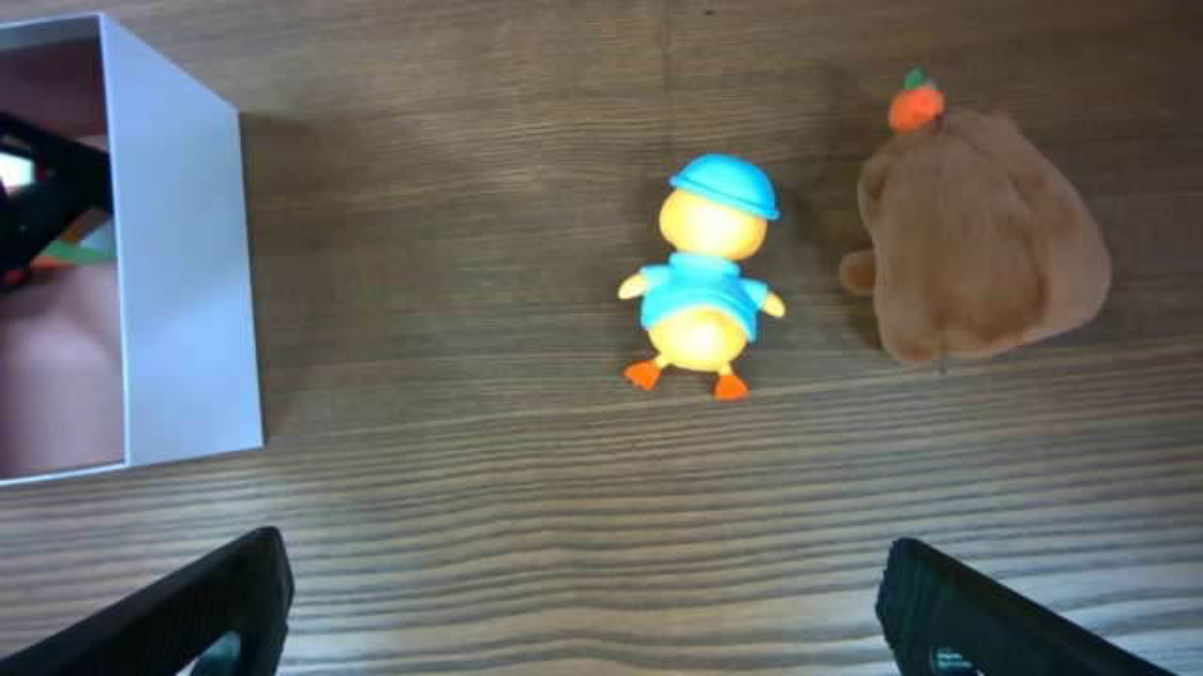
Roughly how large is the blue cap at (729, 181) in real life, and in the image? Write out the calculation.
Real span ≈ 4.3 cm
Endpoints: (687, 166), (774, 197)
Span in the image = √((774 − 687)² + (197 − 166)²) = 92 px
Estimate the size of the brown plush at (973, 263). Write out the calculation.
Real span ≈ 10.5 cm
Endpoints: (913, 130), (1010, 345)
Span in the image = √((1010 − 913)² + (345 − 130)²) = 236 px
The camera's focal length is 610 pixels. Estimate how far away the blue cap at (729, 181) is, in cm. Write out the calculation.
Distance from the camera = focal length × real span / span in the image = 610 × 4.3 / 92 = 28.5 cm
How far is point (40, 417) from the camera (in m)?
0.330
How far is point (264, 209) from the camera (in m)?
0.336
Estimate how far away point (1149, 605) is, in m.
0.301
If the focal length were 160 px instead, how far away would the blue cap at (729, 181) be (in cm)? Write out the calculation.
Distance from the camera = focal length × real span / span in the image = 160 × 4.3 / 92 = 7.5 cm
